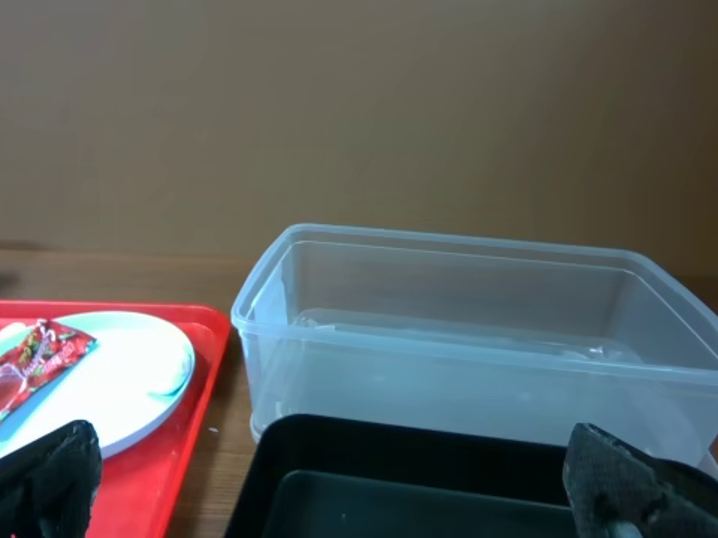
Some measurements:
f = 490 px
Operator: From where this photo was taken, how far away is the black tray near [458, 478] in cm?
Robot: 31.1 cm
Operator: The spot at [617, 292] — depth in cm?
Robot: 44.3 cm
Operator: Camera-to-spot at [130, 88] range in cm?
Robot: 53.5 cm
